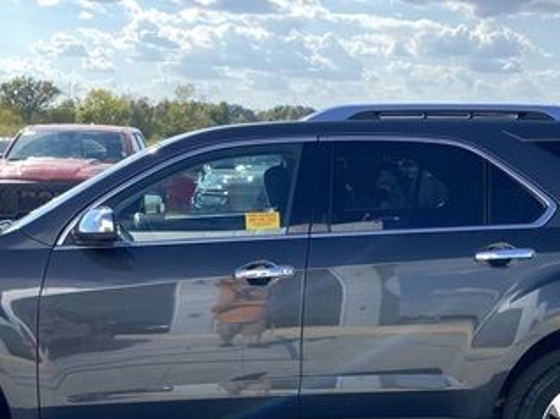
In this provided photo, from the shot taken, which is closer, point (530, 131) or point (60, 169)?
point (530, 131)

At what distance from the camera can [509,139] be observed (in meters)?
4.50

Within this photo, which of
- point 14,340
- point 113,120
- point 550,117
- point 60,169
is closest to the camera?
point 14,340

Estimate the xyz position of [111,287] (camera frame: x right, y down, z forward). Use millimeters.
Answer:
(-770, 359, 4186)

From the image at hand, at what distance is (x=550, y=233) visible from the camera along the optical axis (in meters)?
4.35

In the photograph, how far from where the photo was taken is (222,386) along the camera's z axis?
4.21 m

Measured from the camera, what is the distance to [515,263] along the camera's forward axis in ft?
14.1

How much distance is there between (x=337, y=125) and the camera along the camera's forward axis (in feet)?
14.8

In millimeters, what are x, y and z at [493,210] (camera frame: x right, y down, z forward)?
(1019, 6, 4401)

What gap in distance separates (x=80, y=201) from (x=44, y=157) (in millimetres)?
8182

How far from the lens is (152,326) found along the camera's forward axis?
4167mm

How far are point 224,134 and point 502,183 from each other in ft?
4.44

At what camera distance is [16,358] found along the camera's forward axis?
4.15 metres

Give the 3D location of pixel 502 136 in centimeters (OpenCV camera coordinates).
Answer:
(108, -35, 450)

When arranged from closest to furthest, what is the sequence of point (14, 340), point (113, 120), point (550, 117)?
point (14, 340), point (550, 117), point (113, 120)

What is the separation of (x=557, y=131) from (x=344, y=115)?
4.12 ft

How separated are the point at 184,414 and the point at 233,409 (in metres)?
0.23

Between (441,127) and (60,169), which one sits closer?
(441,127)

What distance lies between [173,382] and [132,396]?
200 millimetres

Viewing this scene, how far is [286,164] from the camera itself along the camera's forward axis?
174 inches

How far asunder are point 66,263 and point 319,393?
1321 mm

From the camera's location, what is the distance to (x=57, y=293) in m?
4.17
